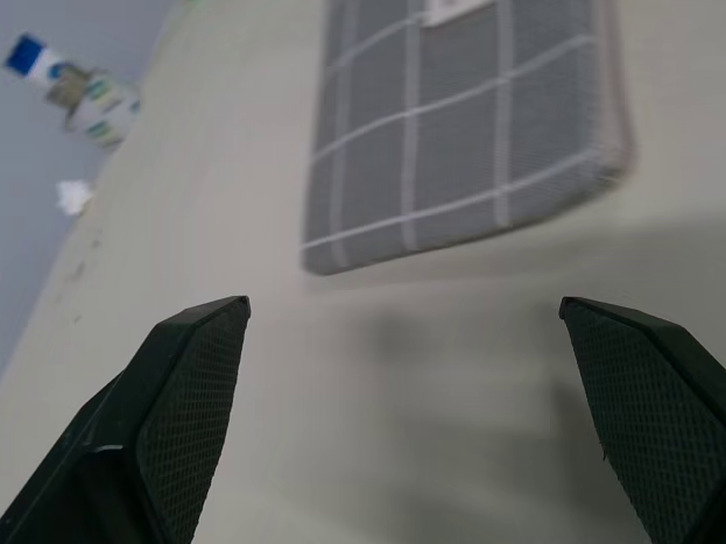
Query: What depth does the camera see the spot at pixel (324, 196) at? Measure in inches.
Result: 7.4
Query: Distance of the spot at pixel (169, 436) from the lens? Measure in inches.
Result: 2.5
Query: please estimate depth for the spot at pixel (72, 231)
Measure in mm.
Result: 591
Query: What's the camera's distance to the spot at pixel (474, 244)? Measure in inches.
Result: 5.5
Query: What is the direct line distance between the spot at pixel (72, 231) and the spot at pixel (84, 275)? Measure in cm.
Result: 16.9
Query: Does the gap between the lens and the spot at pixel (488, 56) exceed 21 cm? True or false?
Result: false
